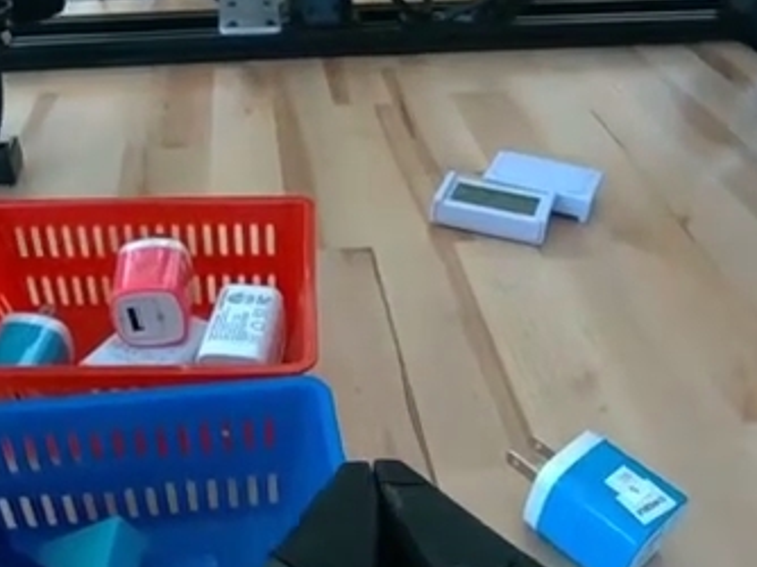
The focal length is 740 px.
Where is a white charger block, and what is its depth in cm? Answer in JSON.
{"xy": [517, 171], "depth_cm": 42.3}
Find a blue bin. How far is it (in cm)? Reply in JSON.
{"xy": [205, 463], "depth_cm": 24.6}
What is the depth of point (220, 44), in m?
0.589
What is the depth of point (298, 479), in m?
0.245
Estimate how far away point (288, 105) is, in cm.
52.7
